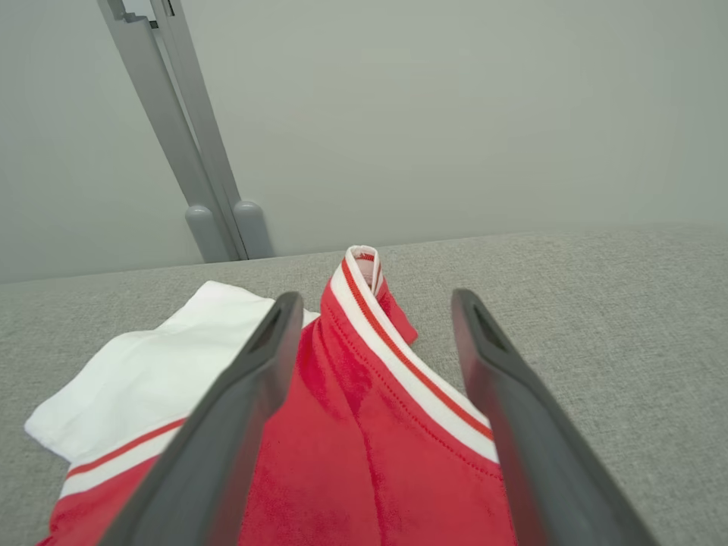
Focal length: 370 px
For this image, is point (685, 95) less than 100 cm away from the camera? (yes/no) yes
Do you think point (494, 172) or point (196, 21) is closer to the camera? point (196, 21)
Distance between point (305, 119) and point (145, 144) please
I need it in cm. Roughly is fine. 20
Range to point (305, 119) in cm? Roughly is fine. 45
